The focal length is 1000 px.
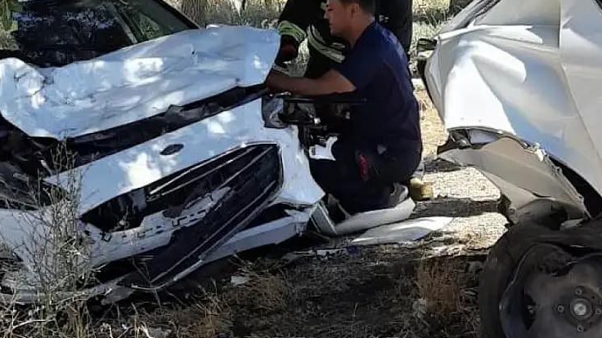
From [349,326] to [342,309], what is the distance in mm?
234

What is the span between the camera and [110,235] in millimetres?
4398

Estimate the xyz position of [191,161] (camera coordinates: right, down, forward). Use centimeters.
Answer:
(-48, -3, 436)

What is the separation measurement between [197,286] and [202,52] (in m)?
1.18

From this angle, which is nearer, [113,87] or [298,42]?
[113,87]

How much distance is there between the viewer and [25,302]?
4.01 m

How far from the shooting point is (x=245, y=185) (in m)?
4.50

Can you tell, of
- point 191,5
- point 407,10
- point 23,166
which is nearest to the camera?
point 23,166

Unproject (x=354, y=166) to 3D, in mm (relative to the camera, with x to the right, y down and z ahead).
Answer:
(301, -17, 5633)

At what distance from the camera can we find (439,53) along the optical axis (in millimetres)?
3962

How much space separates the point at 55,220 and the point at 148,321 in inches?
31.8

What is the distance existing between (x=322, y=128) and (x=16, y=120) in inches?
59.1

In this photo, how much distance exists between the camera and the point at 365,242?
553 cm

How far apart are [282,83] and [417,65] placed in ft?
3.01

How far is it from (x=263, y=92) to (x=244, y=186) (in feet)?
1.59

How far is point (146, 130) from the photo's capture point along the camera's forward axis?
173 inches

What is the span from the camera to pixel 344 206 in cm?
575

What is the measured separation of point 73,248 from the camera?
3898 mm

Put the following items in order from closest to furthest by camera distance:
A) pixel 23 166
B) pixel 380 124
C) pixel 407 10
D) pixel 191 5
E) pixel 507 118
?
pixel 507 118
pixel 23 166
pixel 380 124
pixel 407 10
pixel 191 5

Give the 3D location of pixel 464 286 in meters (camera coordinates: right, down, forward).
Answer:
(0.74, 0.54, 4.59)

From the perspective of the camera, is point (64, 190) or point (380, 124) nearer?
point (64, 190)

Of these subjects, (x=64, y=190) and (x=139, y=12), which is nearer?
(x=64, y=190)

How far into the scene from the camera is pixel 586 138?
339 centimetres
